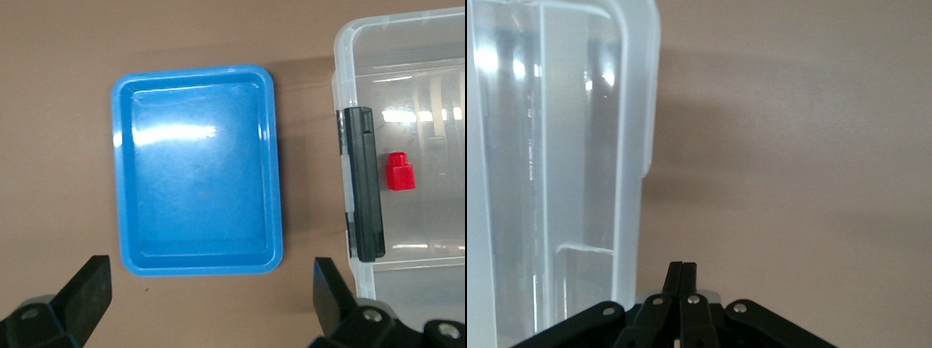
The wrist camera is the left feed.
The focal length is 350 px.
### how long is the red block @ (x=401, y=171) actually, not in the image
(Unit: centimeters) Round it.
approx. 6cm

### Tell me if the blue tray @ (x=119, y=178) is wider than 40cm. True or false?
false

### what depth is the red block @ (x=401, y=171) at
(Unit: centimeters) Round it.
approx. 52cm

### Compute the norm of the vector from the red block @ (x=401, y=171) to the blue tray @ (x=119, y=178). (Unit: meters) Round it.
approx. 0.44m

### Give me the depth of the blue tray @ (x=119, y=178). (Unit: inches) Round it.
approx. 22in

